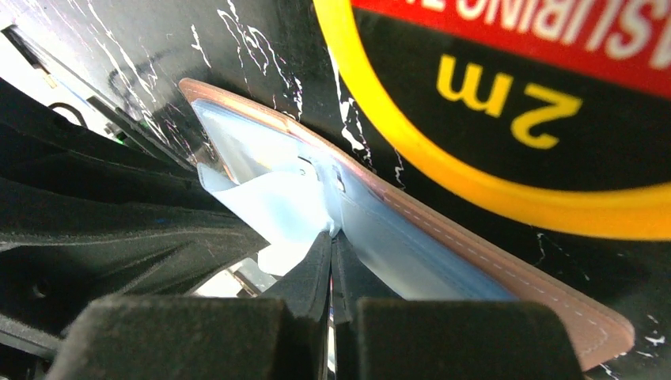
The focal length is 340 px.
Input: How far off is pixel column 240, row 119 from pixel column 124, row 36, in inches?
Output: roughly 4 in
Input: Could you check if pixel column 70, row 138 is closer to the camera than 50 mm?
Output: No.
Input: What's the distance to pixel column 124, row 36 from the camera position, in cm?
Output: Pixel column 124, row 36 sits about 17 cm away.
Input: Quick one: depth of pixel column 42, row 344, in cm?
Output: Looks like 11 cm.
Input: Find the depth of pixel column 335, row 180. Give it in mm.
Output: Somewhere near 112 mm.
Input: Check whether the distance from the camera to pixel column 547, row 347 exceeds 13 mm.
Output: Yes.
